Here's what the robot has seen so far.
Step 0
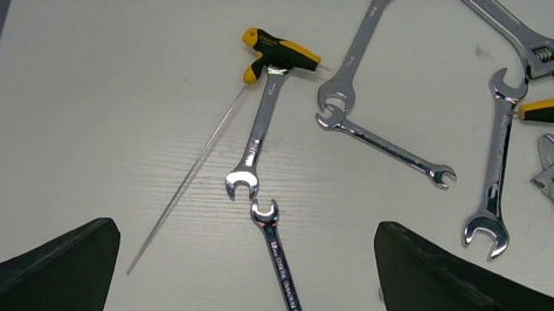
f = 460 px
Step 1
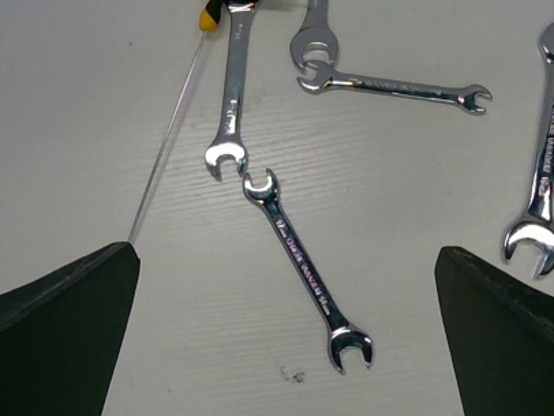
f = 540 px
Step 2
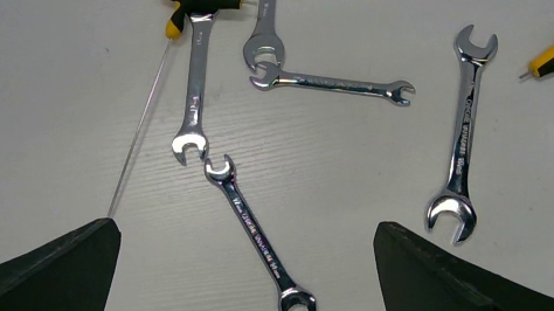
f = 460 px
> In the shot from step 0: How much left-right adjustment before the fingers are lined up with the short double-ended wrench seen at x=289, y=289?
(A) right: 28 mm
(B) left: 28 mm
A
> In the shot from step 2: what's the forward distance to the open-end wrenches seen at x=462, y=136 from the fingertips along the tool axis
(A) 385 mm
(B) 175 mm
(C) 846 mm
B
